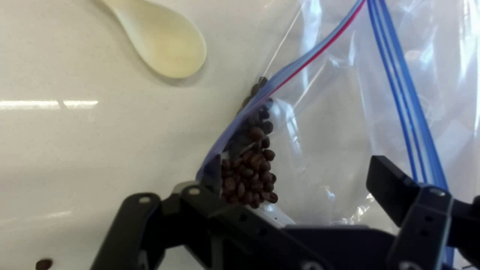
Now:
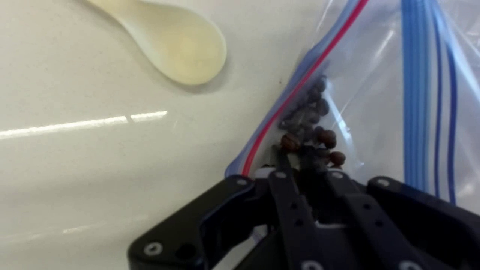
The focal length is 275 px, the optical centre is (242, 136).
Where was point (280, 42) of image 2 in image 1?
[248, 52]
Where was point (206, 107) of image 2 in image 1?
[180, 99]
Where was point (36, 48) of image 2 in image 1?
[20, 21]
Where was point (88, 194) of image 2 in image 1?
[55, 170]
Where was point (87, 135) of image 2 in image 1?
[62, 112]
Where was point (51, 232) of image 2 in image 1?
[9, 205]
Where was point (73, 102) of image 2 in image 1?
[53, 78]
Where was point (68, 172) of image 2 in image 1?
[37, 146]
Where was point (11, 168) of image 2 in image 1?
out of view
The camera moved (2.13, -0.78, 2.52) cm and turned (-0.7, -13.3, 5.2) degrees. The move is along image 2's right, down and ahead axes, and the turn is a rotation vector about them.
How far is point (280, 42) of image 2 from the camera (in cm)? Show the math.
In image 1: (248, 52)
Lens distortion: small
With the camera's turn undone = (248, 52) rotated by (0.7, 13.3, -5.2) degrees = (305, 43)
Shift in x = 305 - 280 = 25 px
Pixels from centre = 305 - 242 = 63 px
Depth = (focal length * move right - pixels from centre * move ahead) / shift = (275 * 2.13 - 63 * 2.52) / 25 = (585.75 - 158.76) / 25 = 426.99 / 25 = 17.1 cm
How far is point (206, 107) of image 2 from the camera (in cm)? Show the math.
In image 1: (180, 99)
Lens distortion: small
With the camera's turn undone = (180, 99) rotated by (0.7, 13.3, -5.2) degrees = (242, 99)
Shift in x = 242 - 206 = 36 px
Pixels from centre = 242 - 242 = 0 px
Depth = (focal length * move right - pixels from centre * move ahead) / shift = (275 * 2.13 - 0 * 2.52) / 36 = (585.75 - 0) / 36 = 585.75 / 36 = 16.3 cm
